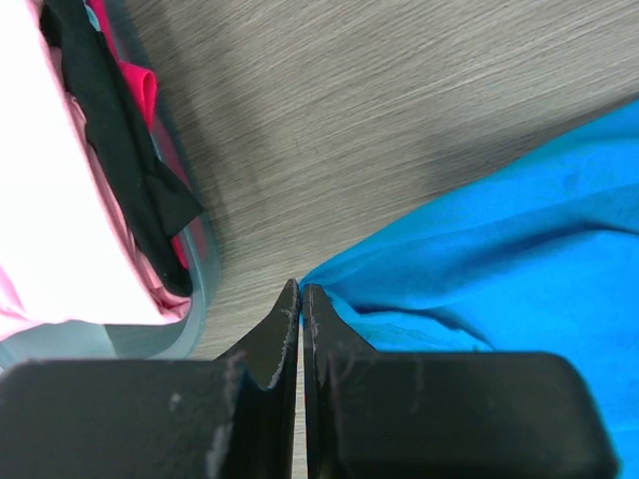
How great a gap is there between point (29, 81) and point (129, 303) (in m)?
0.152

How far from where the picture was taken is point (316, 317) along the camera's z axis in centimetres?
10.7

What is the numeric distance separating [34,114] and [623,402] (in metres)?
0.416

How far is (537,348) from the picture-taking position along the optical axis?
0.925ft

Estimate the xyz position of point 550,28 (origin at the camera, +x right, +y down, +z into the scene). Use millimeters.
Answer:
(136, -125, 247)

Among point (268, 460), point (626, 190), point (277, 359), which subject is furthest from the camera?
point (626, 190)

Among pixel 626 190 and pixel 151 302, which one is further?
pixel 151 302

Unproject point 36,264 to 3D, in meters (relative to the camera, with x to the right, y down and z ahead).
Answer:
(-0.223, 0.019, 0.325)

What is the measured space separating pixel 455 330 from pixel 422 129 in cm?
13.8

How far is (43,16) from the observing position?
228mm

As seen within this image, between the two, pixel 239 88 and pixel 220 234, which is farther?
pixel 220 234

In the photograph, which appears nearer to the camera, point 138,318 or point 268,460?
point 268,460

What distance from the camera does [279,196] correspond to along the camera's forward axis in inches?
12.93

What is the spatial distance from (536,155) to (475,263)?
7.4 centimetres

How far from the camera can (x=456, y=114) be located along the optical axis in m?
0.274

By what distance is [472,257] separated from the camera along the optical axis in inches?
10.69

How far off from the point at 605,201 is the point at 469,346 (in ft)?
0.399

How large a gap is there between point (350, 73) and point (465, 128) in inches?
3.42

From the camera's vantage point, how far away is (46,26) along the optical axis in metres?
0.230

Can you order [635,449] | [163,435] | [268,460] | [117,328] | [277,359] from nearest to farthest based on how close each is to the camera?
[163,435] < [268,460] < [277,359] < [635,449] < [117,328]

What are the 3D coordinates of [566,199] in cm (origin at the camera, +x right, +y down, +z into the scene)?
(14.6, -2.3, 24.9)

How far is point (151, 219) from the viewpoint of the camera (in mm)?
260

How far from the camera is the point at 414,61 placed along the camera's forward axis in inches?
10.84
